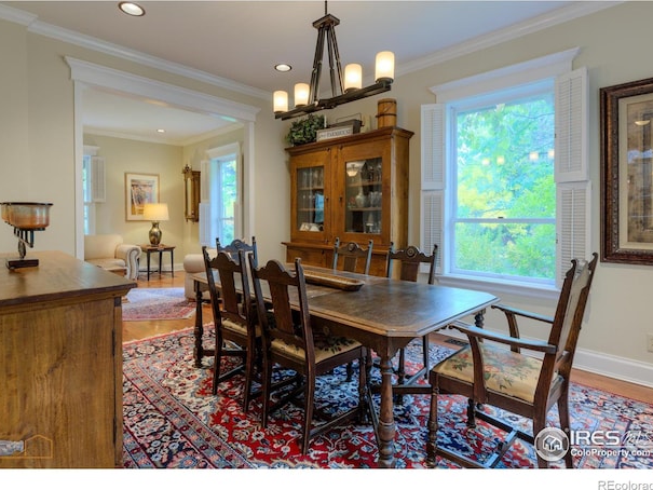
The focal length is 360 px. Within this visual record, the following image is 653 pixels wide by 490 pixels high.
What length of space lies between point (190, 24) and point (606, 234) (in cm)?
360

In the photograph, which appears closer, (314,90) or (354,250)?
(314,90)

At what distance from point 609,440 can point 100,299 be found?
2455mm

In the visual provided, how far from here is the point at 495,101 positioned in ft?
10.7

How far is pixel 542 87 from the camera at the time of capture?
9.83ft

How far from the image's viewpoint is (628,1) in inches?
99.5

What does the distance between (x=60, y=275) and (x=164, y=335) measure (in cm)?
234

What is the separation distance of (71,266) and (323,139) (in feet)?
10.0

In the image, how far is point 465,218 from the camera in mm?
3528

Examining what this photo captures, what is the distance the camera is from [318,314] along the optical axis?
173 cm

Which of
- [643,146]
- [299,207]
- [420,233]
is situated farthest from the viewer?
[299,207]

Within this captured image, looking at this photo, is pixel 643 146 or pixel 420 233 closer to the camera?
pixel 643 146

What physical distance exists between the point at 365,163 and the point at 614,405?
2.79 m

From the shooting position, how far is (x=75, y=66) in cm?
313

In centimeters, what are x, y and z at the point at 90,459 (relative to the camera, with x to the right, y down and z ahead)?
(-79, 71, 119)

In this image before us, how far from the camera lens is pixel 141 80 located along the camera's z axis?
11.6 feet

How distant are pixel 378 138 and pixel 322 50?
1.55 metres

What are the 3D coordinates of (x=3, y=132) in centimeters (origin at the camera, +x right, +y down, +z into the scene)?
(-251, -88, 277)

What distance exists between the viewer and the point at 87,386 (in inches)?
46.4

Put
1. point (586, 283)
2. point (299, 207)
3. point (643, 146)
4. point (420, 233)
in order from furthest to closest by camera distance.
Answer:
point (299, 207) > point (420, 233) > point (643, 146) > point (586, 283)

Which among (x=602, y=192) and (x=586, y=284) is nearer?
(x=586, y=284)

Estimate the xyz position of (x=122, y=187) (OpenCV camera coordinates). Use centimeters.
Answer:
(-396, -112, 695)

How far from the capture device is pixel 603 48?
8.70 ft
